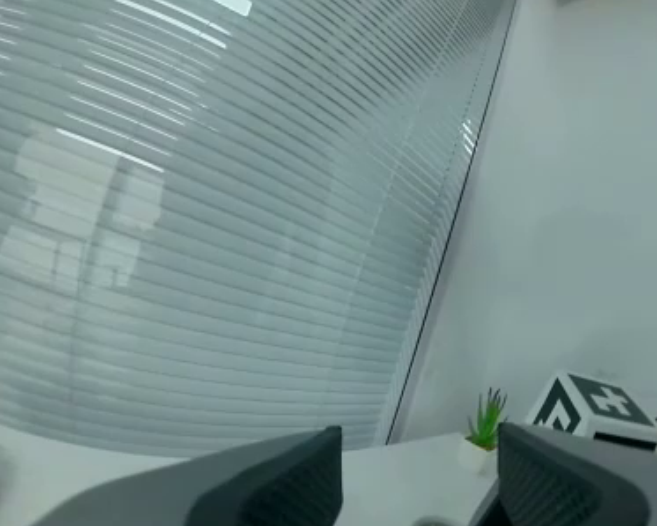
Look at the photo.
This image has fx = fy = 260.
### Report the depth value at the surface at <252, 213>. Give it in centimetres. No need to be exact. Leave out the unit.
37

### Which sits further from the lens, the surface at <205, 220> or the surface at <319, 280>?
surface at <319, 280>

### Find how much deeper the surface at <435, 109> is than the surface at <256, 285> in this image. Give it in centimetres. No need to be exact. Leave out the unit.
10

